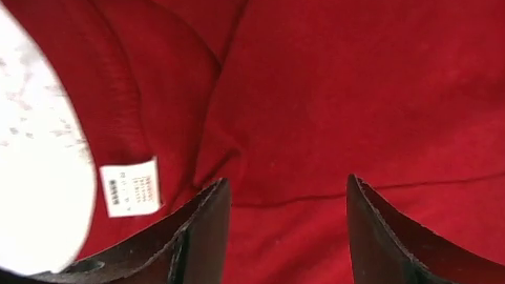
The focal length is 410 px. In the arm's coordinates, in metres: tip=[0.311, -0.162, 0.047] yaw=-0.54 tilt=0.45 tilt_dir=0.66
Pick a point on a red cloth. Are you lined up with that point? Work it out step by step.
Red cloth: at (276, 38)
Going straight down, the gripper lands at: (273, 148)
Gap right in the picture ≈ 0.002 m
Gap up in the picture ≈ 0.048 m
Picture right, in the arm's axes = (cos(yaw), sin(yaw)) = (cos(-0.54), sin(-0.54)) = (0.858, -0.514)
Picture up, in the arm's axes = (-sin(yaw), cos(yaw)) = (0.514, 0.858)
Move = gap right * picture right + gap up * picture up = 0.002 * (0.858, -0.514) + 0.048 * (0.514, 0.858) = (0.026, 0.040) m
New position = tip + move = (0.311, -0.162) + (0.026, 0.040) = (0.337, -0.122) m
Distance to move = sqrt(0.026^2 + 0.040^2) = 0.048 m
Lined up (within 0.02 m)? 0.048 >= 0.02, so no
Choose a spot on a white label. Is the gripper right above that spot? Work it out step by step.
White label: at (129, 185)
Going straight down, the gripper lands at: (273, 148)
Gap right in the picture ≈ -0.063 m
Gap up in the picture ≈ -0.012 m
Picture right, in the arm's axes = (cos(yaw), sin(yaw)) = (cos(-0.54), sin(-0.54)) = (0.858, -0.514)
Picture up, in the arm's axes = (-sin(yaw), cos(yaw)) = (0.514, 0.858)
Move = gap right * picture right + gap up * picture up = -0.063 * (0.858, -0.514) + (-0.012) * (0.514, 0.858) = (-0.060, 0.022) m
New position = tip + move = (0.311, -0.162) + (-0.060, 0.022) = (0.251, -0.140) m
Distance to move = sqrt((-0.060)^2 + 0.022^2) = 0.064 m
Lined up (within 0.02 m)? 0.064 >= 0.02, so no
